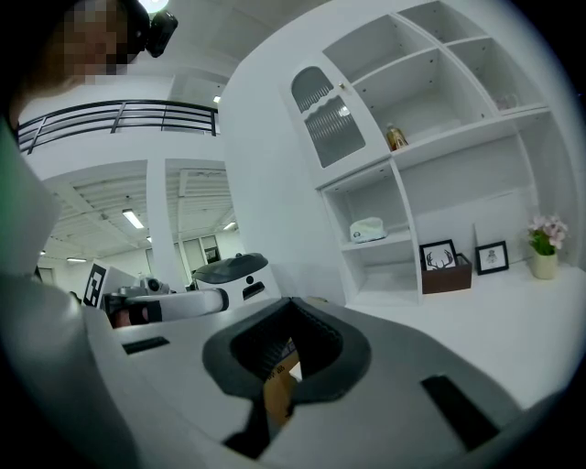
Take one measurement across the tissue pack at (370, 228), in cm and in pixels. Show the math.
Actual size ≈ 11.7 cm
Endpoints: (350, 232), (383, 227)
Size in pixels = √((383 − 350)² + (232 − 227)²) = 33 px
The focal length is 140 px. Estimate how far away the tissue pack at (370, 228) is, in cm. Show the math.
Depth = focal length × actual size ÷ size in pixels = 140 × 11.7 ÷ 33 = 49.6 cm
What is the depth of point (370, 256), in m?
0.662
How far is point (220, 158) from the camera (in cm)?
166.1
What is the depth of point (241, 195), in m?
1.495
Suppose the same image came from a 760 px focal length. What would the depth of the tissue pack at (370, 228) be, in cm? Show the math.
Depth = focal length × actual size ÷ size in pixels = 760 × 11.7 ÷ 33 = 269.5 cm
